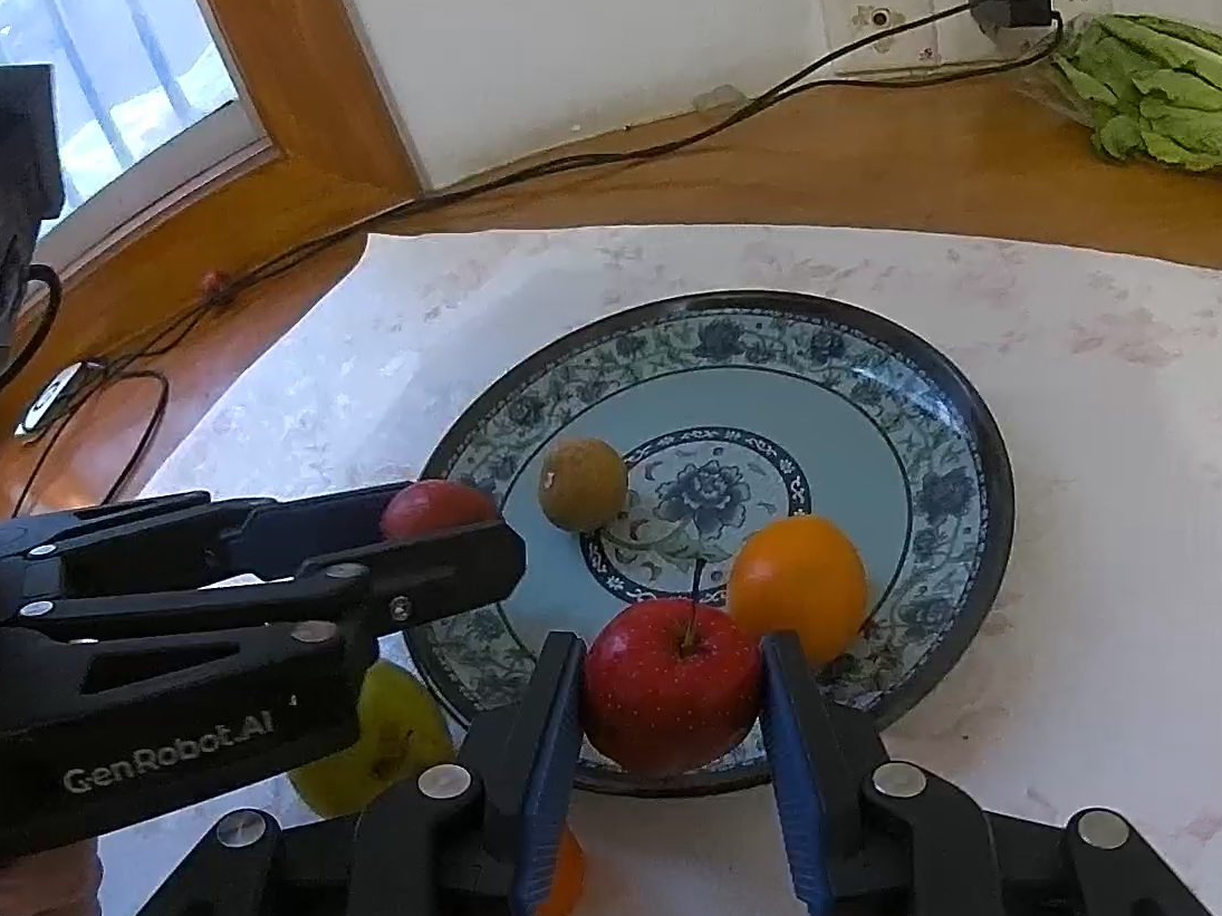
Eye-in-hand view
narrower than 2 in, the kiwi at (585, 473)? (Y/N) -> Y.
Compute the norm of the vector from the blue patterned plate at (746, 407) to the orange at (796, 574). -> 3.6 in.
What's the distance to the orange at (796, 574) from the camera position? -> 5.7 in.
